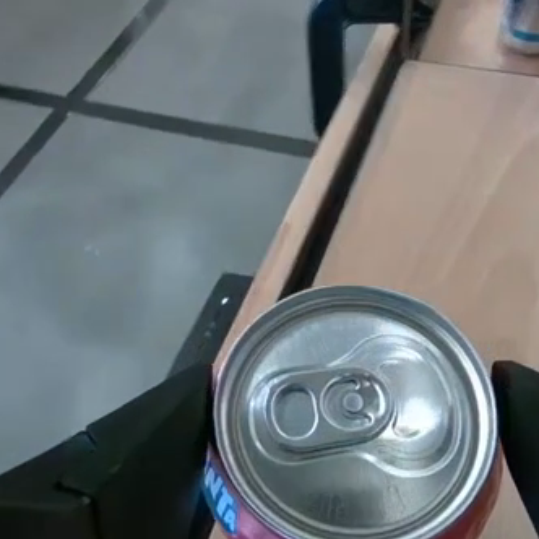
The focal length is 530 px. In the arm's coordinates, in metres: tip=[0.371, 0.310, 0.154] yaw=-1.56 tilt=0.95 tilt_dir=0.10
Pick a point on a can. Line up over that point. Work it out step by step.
Can: pixel (353, 429)
Spot straight below the gripper: (357, 388)
Offset right in the image ~ 0.000 m
Offset up in the image ~ -0.013 m
Image right, in the arm's axes = (cos(yaw), sin(yaw)) = (cos(-1.56), sin(-1.56)) = (0.011, -1.000)
Image up, in the arm's axes = (-sin(yaw), cos(yaw)) = (1.000, 0.011)
Move = offset right * image right + offset up * image up = 0.000 * (0.011, -1.000) + (-0.013) * (1.000, 0.011) = (-0.013, 0.000) m
Target = tip + move = (0.371, 0.310) + (-0.013, 0.000) = (0.358, 0.310) m
Distance to move = sqrt((-0.013)**2 + 0.000**2) = 0.013 m
Lined up to begin with (within 0.02 m)? 0.013 < 0.02, so yes
